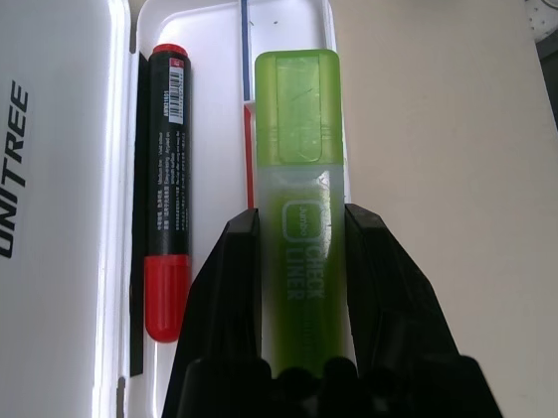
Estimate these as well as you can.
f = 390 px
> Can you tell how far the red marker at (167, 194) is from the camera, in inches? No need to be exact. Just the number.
6
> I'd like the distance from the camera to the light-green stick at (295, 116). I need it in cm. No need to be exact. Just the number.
11
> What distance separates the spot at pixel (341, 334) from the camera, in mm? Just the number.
109
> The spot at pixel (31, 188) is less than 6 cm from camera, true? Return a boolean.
false
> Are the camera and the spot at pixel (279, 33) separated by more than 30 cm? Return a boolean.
false
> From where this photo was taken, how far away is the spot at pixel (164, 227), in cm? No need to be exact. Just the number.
15
